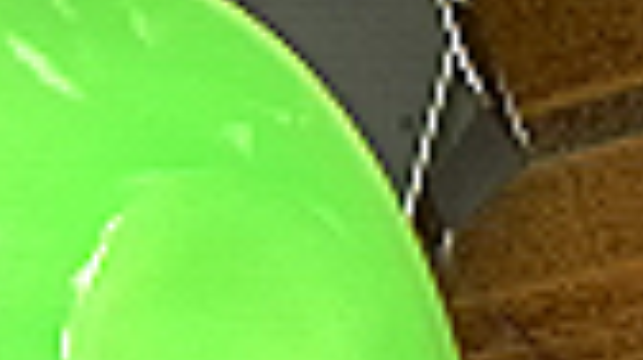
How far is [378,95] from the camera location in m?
0.459

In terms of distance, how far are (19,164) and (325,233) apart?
3.23 inches

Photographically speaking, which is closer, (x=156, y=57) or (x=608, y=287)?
(x=156, y=57)

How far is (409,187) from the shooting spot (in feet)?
1.453

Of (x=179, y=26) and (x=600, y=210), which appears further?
(x=600, y=210)

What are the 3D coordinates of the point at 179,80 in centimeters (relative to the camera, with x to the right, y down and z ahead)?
(-3.4, -2.4, 16.8)

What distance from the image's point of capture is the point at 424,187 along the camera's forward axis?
454mm

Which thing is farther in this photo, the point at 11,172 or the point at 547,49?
the point at 547,49

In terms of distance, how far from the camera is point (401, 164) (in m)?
0.450

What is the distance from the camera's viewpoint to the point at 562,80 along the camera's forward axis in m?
0.688

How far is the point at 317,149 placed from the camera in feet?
0.496

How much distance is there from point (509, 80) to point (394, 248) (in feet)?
1.979

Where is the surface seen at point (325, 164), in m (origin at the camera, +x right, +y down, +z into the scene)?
(0.001, -0.003, 0.150)

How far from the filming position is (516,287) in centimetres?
71.1

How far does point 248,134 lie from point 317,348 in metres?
0.054

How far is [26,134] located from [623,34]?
0.630 metres

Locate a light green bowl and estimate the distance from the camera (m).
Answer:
(72, 248), 0.185 m

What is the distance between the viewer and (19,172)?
179 millimetres
